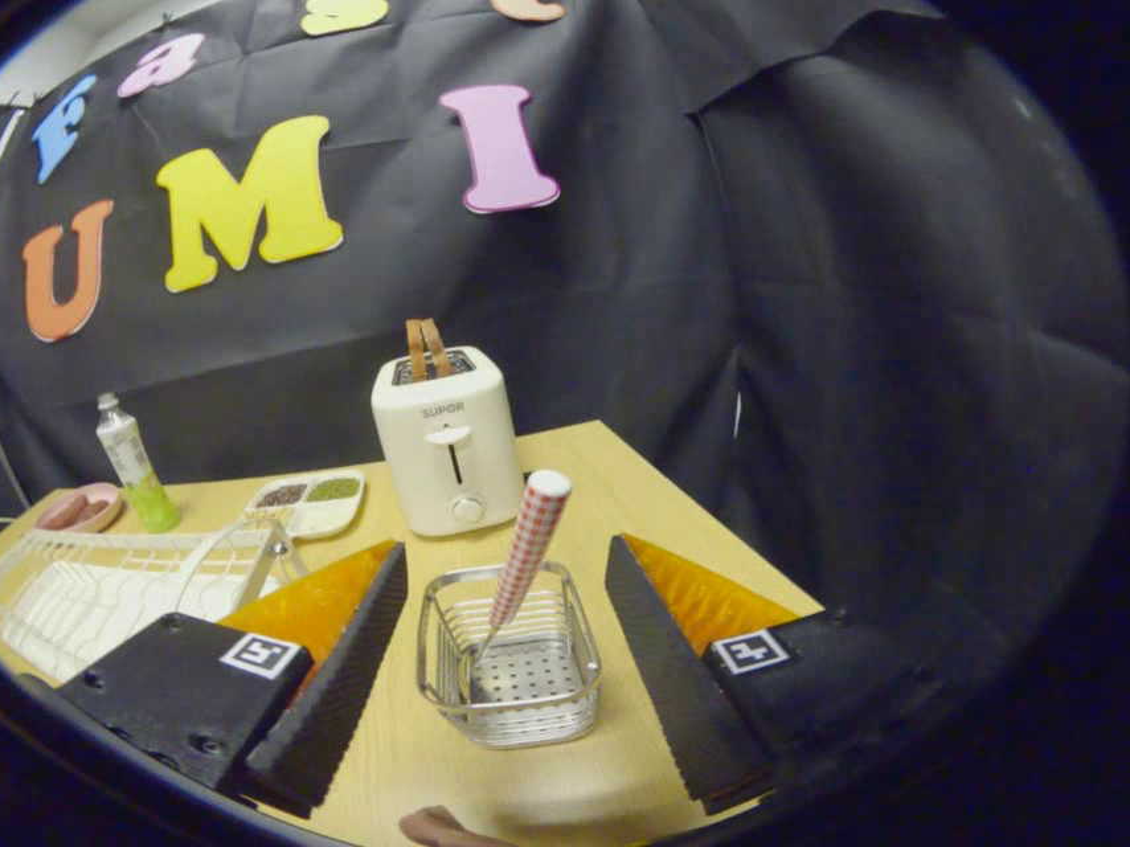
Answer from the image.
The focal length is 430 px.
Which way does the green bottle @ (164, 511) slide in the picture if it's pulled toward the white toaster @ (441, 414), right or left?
Right
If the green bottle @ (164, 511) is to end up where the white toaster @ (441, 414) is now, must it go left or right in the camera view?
Right
